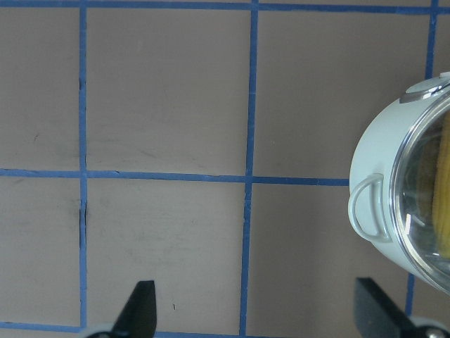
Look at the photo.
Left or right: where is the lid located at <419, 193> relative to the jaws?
right
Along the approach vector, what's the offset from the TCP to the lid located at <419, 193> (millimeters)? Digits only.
249
